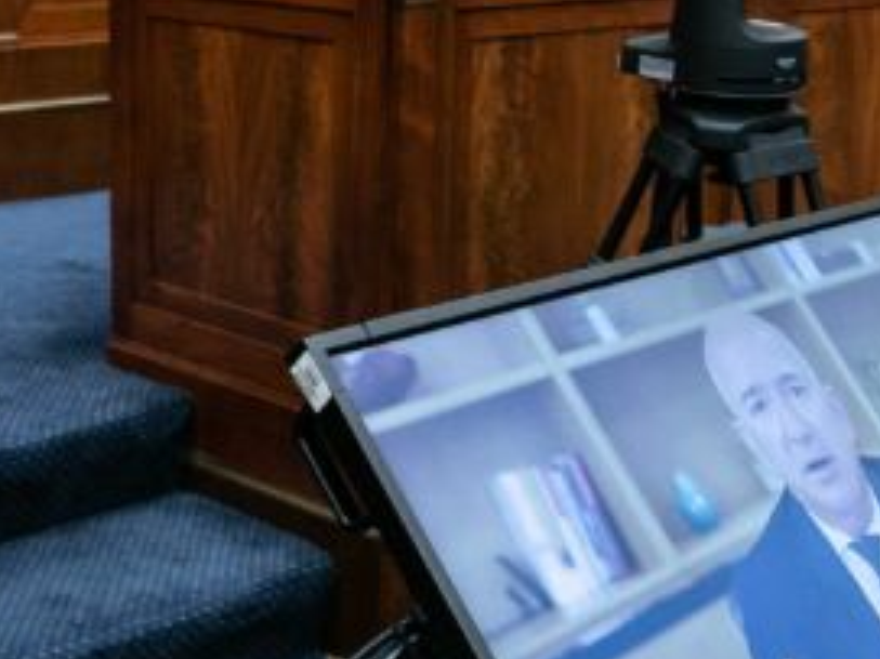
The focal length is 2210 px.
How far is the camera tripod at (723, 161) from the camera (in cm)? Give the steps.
Opposite edges: (592, 254), (825, 201)
Actual size ≈ 23.6 cm
Size in pixels = √((825 − 592)² + (254 − 201)²) = 239 px
Distance from the camera = focal length × actual size ÷ size in pixels = 2210 × 23.6 ÷ 239 = 218.2 cm
